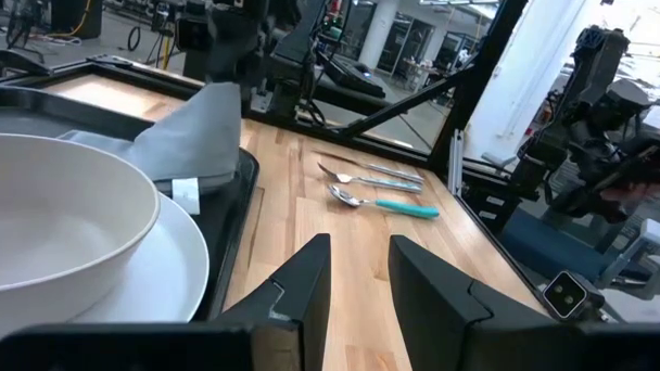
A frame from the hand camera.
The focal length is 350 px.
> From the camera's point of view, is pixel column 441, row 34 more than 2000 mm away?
yes
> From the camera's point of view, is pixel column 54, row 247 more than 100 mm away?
yes
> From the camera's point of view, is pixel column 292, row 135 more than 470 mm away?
yes
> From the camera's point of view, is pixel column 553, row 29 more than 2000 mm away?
yes
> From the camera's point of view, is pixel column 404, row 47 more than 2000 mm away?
yes
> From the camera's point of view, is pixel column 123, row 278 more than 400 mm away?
no
